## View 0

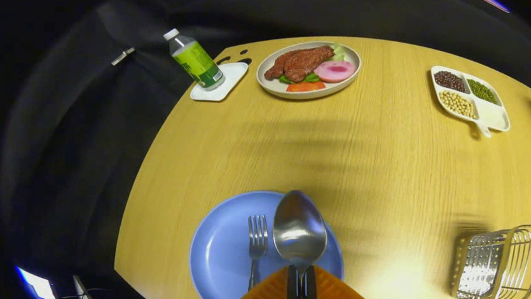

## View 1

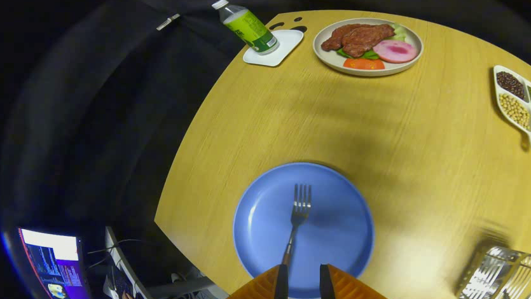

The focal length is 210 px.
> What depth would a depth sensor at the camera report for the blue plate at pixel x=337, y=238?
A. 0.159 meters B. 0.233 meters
B. 0.233 meters
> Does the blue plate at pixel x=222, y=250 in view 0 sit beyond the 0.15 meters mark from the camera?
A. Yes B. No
A. Yes
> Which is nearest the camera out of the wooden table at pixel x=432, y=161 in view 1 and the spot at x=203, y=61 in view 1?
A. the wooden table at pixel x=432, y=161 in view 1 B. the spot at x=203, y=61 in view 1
A. the wooden table at pixel x=432, y=161 in view 1
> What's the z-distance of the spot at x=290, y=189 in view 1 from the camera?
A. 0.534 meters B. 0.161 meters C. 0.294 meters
C. 0.294 meters
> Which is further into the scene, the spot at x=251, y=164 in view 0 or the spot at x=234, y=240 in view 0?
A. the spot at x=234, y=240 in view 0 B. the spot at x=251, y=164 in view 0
B. the spot at x=251, y=164 in view 0
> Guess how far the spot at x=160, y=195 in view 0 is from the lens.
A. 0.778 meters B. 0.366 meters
B. 0.366 meters
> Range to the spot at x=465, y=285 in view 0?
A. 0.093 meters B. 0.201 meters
A. 0.093 meters
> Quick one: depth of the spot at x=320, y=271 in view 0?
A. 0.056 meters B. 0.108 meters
B. 0.108 meters
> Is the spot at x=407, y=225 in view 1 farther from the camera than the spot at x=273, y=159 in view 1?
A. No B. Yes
A. No
